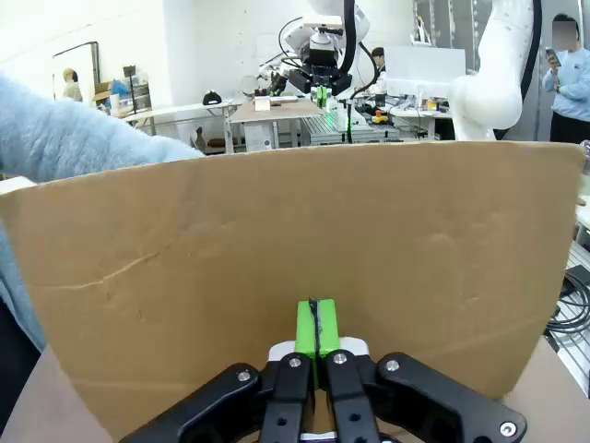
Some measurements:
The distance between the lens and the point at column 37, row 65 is 149 inches.
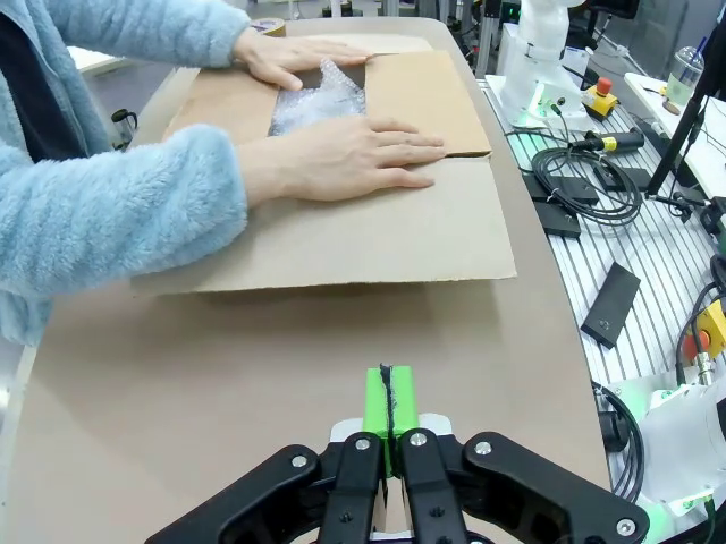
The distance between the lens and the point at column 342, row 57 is 20 inches.
